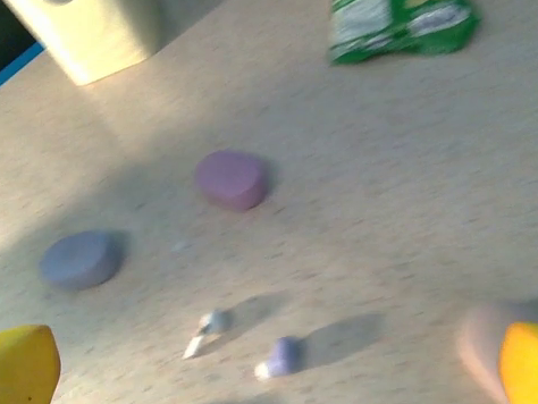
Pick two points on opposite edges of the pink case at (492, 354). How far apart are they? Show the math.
Physical span ≈ 4.5 cm
Edge pixels: (480, 385), (514, 302)
Span in the image = √((514 - 480)² + (385 - 302)²) = 90 px
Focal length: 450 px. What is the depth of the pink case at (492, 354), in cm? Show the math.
Distance from the camera = focal length × physical span / span in the image = 450 × 4.5 / 90 = 22.5 cm
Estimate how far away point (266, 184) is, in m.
0.35
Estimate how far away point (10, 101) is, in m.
0.59
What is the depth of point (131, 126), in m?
0.46
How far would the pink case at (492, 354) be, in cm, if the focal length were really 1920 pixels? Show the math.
Distance from the camera = focal length × physical span / span in the image = 1920 × 4.5 / 90 = 96.0 cm
